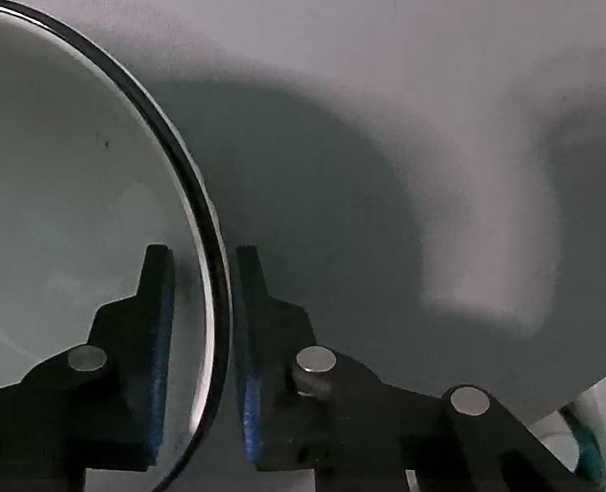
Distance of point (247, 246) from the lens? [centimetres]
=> Maybe 12.4 cm.
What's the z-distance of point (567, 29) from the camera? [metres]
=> 0.121 m from the camera.
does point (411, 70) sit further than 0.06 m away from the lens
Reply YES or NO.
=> YES
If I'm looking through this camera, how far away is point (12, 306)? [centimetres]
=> Around 13.7 cm.
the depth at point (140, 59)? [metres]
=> Around 0.125 m.
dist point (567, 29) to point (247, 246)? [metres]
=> ~0.108 m
